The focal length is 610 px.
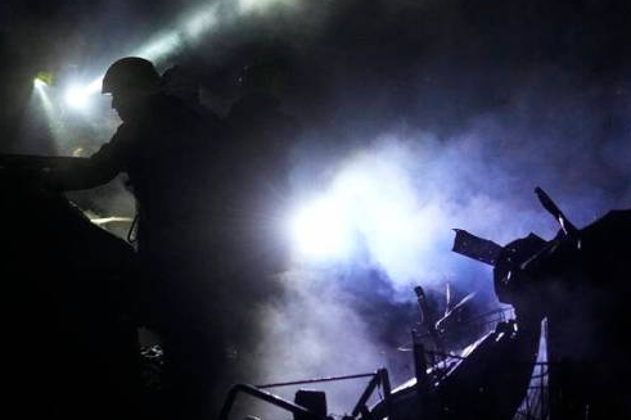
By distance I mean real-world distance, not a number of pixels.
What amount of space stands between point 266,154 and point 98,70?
29.3ft

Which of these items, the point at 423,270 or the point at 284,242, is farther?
the point at 423,270

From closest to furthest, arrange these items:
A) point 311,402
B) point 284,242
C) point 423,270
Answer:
point 311,402
point 284,242
point 423,270

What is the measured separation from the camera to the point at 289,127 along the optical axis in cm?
733

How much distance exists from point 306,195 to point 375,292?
336cm

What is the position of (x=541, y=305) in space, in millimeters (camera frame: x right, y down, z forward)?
(1484, 616, 4560)

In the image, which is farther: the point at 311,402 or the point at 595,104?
the point at 595,104

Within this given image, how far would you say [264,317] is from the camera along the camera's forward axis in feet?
23.7

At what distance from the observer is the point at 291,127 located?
24.1 ft

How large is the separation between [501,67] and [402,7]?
2878mm

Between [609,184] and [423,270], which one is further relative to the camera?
[609,184]

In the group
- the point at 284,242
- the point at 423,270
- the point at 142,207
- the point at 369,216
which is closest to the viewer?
the point at 142,207

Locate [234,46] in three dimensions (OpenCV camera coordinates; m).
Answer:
(-1.97, -4.03, 14.69)

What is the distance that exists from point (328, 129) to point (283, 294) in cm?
881

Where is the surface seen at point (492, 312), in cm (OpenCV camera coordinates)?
(154, 89, 600)

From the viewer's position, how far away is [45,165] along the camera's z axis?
4.85m

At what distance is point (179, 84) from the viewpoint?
943 centimetres

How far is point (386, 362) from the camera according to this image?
8793mm

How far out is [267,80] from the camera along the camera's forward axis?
23.9ft

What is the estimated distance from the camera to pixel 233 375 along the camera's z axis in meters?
6.14

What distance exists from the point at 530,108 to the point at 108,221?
10609mm

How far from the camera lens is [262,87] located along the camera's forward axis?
7.23 m

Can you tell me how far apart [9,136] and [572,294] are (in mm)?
11389
